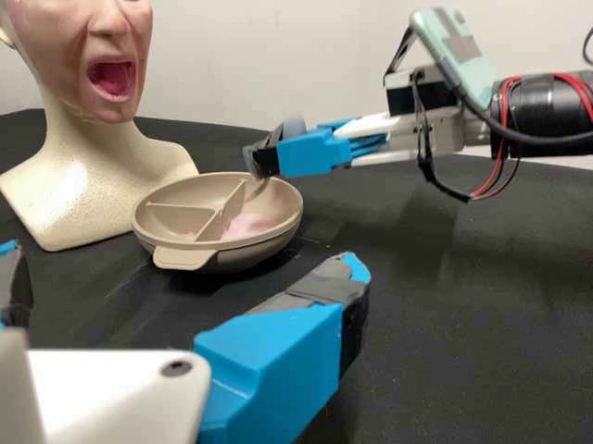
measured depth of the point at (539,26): 55.7 centimetres
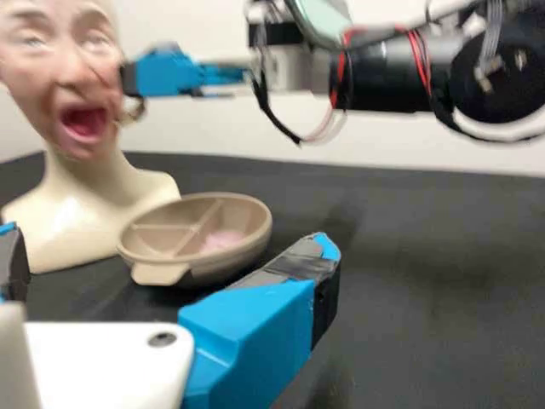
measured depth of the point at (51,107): 37.9 centimetres
